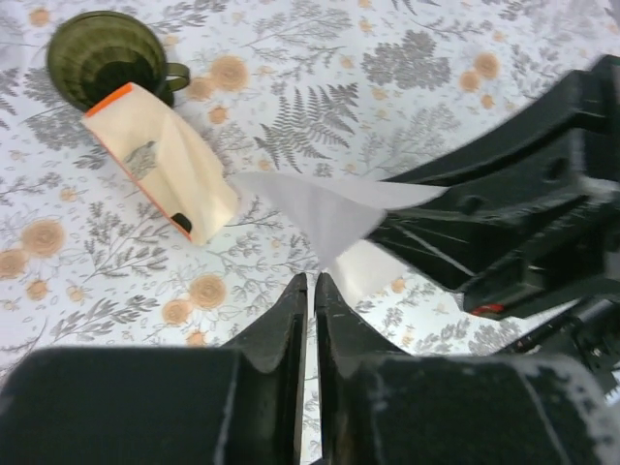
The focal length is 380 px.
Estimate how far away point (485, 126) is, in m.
0.534
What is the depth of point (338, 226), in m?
0.193
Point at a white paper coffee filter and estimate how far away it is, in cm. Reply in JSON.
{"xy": [329, 208], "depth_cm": 19.4}
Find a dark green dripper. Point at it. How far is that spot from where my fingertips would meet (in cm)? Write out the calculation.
Where the fingertips would meet: at (310, 283), depth ≈ 14.9 cm
Dark green dripper: at (102, 56), depth ≈ 39.0 cm
Ahead = object depth - fingertip depth = 39.0 - 14.9 = 24.1 cm
Right of the fingertips ≈ -22.0 cm
Down from the fingertips ≈ -20.3 cm
Straight-line distance = √(ahead² + right² + down²) = √(24.1² + (-22.0)² + (-20.3)²) = 38.4 cm
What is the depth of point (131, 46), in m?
0.387
